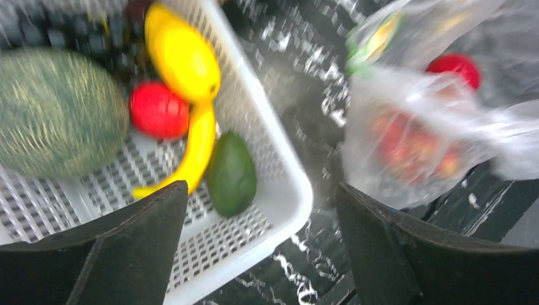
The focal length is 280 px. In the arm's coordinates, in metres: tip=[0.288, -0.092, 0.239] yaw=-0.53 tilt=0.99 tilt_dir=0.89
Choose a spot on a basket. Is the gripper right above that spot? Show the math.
Basket: at (279, 159)
Where the gripper would land: (229, 185)
Error right in the image ≈ 0.046 m
Error up in the image ≈ 0.027 m
Image right, in the arm's axes = (cos(yaw), sin(yaw)) = (cos(-0.53), sin(-0.53)) = (0.863, -0.506)
Image up, in the arm's axes = (-sin(yaw), cos(yaw)) = (0.506, 0.863)
Move = error right · image right + error up · image up = 0.046 · (0.863, -0.506) + 0.027 · (0.506, 0.863) = (0.053, 0.000) m
Target = tip + move = (0.288, -0.092) + (0.053, 0.000) = (0.341, -0.092) m
Length of the move = √(0.053² + 0.000²) = 0.053 m
Lined up (within 0.02 m)? 0.053 ≥ 0.02, so no
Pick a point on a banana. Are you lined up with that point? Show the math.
Banana: at (191, 149)
Where the gripper would land: (229, 185)
Error right in the image ≈ -0.042 m
Error up in the image ≈ 0.040 m
Image right, in the arm's axes = (cos(yaw), sin(yaw)) = (cos(-0.53), sin(-0.53)) = (0.863, -0.506)
Image up, in the arm's axes = (-sin(yaw), cos(yaw)) = (0.506, 0.863)
Move = error right · image right + error up · image up = -0.042 · (0.863, -0.506) + 0.040 · (0.506, 0.863) = (-0.016, 0.056) m
Target = tip + move = (0.288, -0.092) + (-0.016, 0.056) = (0.272, -0.036) m
Length of the move = √((-0.016)² + 0.056²) = 0.058 m
Lined up (within 0.02 m)? 0.058 ≥ 0.02, so no
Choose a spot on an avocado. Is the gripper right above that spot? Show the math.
Avocado: at (232, 172)
Where the gripper would land: (229, 185)
Error right in the image ≈ 0.002 m
Error up in the image ≈ 0.014 m
Image right, in the arm's axes = (cos(yaw), sin(yaw)) = (cos(-0.53), sin(-0.53)) = (0.863, -0.506)
Image up, in the arm's axes = (-sin(yaw), cos(yaw)) = (0.506, 0.863)
Move = error right · image right + error up · image up = 0.002 · (0.863, -0.506) + 0.014 · (0.506, 0.863) = (0.009, 0.011) m
Target = tip + move = (0.288, -0.092) + (0.009, 0.011) = (0.297, -0.081) m
Length of the move = √(0.009² + 0.011²) = 0.014 m
Lined up (within 0.02 m)? 0.014 < 0.02, so yes
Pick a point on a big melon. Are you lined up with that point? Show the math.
Big melon: at (58, 115)
Where the gripper would land: (229, 185)
Error right in the image ≈ -0.145 m
Error up in the image ≈ 0.055 m
Image right, in the arm's axes = (cos(yaw), sin(yaw)) = (cos(-0.53), sin(-0.53)) = (0.863, -0.506)
Image up, in the arm's axes = (-sin(yaw), cos(yaw)) = (0.506, 0.863)
Move = error right · image right + error up · image up = -0.145 · (0.863, -0.506) + 0.055 · (0.506, 0.863) = (-0.097, 0.121) m
Target = tip + move = (0.288, -0.092) + (-0.097, 0.121) = (0.191, 0.029) m
Length of the move = √((-0.097)² + 0.121²) = 0.155 m
Lined up (within 0.02 m)? 0.155 ≥ 0.02, so no
